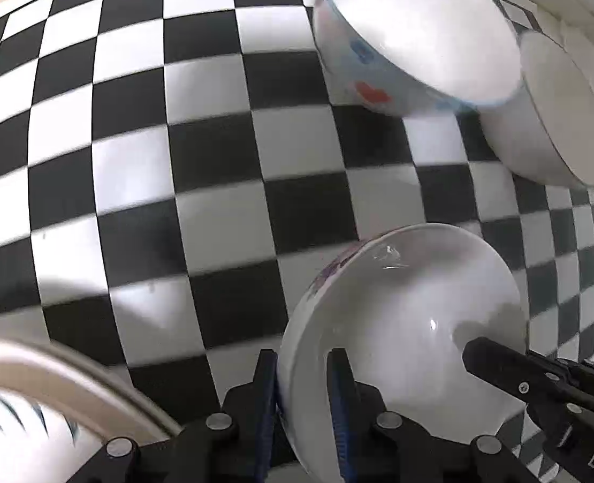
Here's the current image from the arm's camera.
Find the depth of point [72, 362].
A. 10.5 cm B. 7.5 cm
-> A
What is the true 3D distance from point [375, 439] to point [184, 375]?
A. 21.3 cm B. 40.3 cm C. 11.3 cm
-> C
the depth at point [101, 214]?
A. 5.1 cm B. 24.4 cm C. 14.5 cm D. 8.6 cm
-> C
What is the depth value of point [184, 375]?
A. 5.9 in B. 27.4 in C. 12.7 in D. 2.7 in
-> A
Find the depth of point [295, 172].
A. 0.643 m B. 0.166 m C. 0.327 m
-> B
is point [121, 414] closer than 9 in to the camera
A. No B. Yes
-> B
